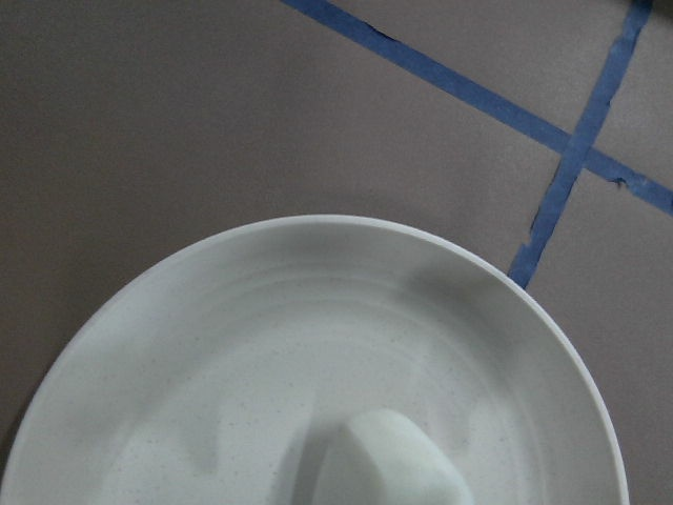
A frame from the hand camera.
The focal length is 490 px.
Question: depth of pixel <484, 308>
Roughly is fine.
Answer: 18 centimeters

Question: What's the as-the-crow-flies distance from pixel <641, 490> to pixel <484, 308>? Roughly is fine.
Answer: 10 centimeters

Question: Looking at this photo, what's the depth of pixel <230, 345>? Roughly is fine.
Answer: 18 centimeters

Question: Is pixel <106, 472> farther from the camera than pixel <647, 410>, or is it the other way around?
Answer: pixel <647, 410>

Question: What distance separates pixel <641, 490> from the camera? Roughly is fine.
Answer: 19 centimeters

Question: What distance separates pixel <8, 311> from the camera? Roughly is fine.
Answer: 18 centimeters

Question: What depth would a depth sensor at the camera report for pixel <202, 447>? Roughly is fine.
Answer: 17 centimeters

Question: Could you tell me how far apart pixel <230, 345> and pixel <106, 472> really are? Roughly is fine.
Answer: 6 centimeters

